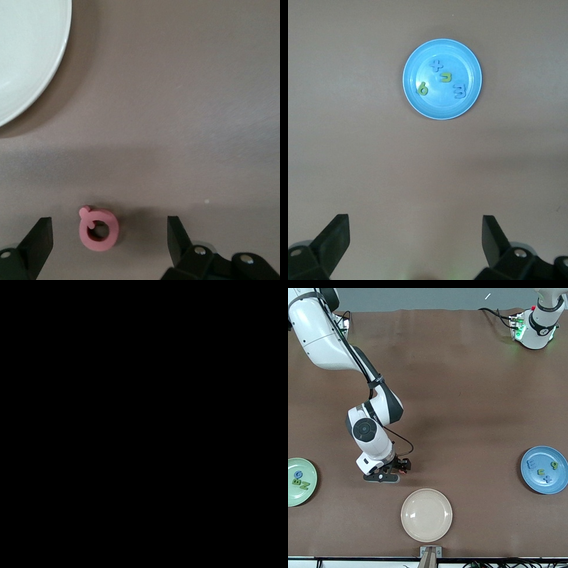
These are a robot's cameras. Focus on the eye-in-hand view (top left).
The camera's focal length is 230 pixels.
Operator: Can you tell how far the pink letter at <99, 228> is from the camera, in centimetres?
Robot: ~18.7 cm
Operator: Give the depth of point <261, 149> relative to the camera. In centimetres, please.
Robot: ~18.1 cm
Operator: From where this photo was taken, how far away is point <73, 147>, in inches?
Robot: ~7.5 in
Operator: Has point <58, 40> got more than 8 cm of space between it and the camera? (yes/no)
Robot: yes
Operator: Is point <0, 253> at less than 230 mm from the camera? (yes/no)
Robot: yes
